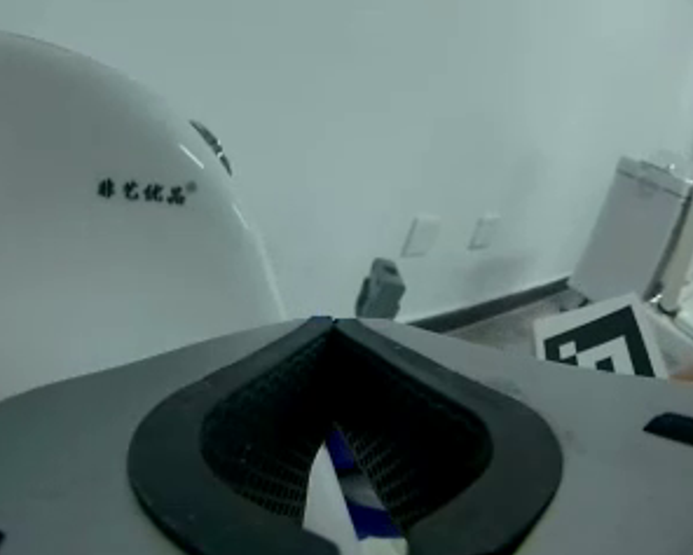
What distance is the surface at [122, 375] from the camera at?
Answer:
Approximately 8.0cm.
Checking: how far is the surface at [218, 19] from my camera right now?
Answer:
Estimated at 36.0cm.
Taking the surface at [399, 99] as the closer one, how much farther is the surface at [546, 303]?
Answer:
The surface at [546, 303] is 93.6cm farther back.
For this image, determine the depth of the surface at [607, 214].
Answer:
Depth: 74.8cm.
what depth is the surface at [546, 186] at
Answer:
It's roughly 103.1cm from the lens.
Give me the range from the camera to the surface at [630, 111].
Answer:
Close to 113.8cm.
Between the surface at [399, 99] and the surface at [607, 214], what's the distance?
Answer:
Estimated: 58.5cm.
